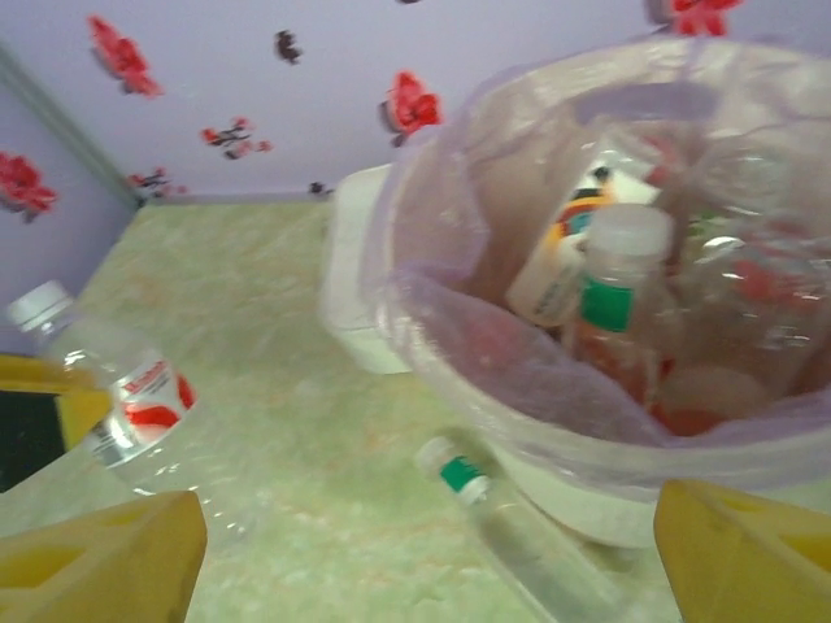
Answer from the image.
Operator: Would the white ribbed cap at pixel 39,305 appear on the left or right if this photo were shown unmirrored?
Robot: Left.
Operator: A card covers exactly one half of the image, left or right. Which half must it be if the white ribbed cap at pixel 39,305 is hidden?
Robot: Left.
